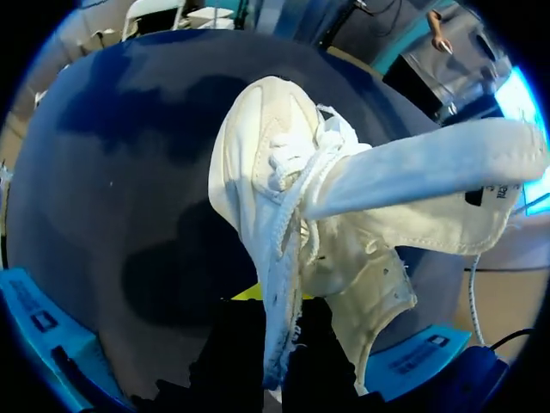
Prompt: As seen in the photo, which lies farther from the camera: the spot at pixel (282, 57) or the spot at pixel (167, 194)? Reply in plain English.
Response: Of the spot at pixel (282, 57) and the spot at pixel (167, 194), the one farther from the camera is the spot at pixel (282, 57).

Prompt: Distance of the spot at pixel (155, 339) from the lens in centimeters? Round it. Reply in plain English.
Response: The distance from the camera to the spot at pixel (155, 339) is 16 centimeters.

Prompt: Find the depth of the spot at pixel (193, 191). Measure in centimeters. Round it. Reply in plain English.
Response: The photo places the spot at pixel (193, 191) at a depth of 20 centimeters.

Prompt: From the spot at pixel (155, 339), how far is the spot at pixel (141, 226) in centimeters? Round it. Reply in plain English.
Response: The spot at pixel (141, 226) lies at a distance from the spot at pixel (155, 339) of about 16 centimeters.

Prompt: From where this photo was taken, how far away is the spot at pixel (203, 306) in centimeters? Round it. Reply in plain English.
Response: The z-distance from the camera to the spot at pixel (203, 306) is 19 centimeters.

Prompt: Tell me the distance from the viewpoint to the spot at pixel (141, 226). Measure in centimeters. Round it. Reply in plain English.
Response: The spot at pixel (141, 226) sits 18 centimeters from the camera.

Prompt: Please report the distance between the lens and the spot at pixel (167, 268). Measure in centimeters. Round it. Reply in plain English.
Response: The distance between the camera and the spot at pixel (167, 268) comes out to 18 centimeters.

